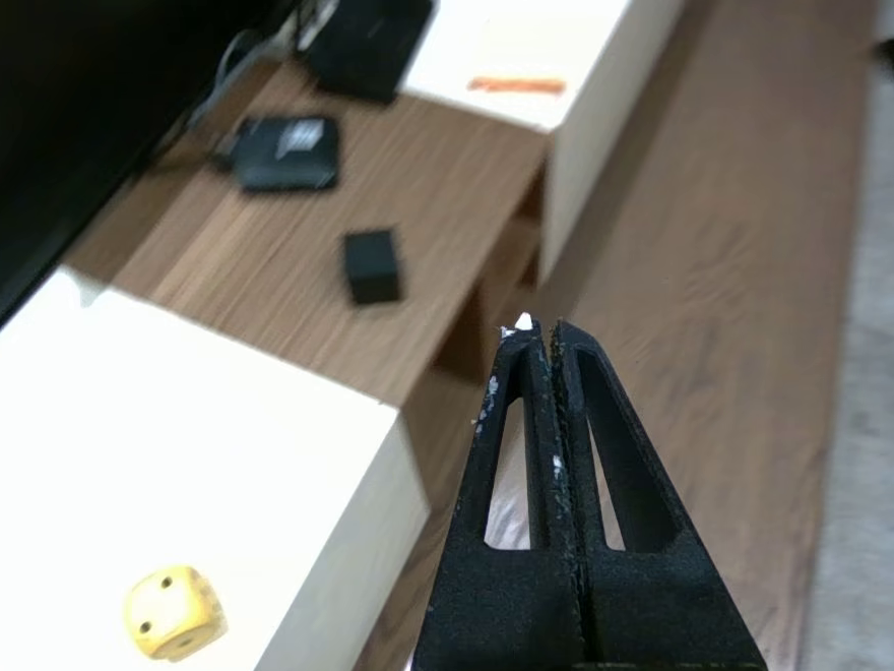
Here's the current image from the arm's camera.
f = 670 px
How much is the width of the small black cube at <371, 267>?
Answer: 1.8 in.
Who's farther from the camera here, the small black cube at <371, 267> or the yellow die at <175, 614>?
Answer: The small black cube.
